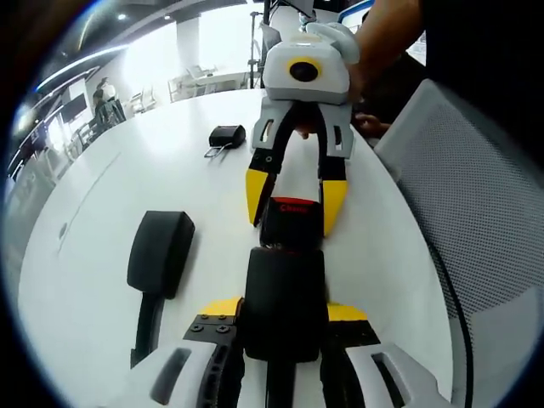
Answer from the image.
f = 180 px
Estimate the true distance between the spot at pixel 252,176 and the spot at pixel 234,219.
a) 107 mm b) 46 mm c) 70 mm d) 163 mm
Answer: b
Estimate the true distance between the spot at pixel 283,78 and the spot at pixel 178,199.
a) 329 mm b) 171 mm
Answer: b
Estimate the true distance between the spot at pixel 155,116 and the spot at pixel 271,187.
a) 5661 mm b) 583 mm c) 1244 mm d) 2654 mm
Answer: b
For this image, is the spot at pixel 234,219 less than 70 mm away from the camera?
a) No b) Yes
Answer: a
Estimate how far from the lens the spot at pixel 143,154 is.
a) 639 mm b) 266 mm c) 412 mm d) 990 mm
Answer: b
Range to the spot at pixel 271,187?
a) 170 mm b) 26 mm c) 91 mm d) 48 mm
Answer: a
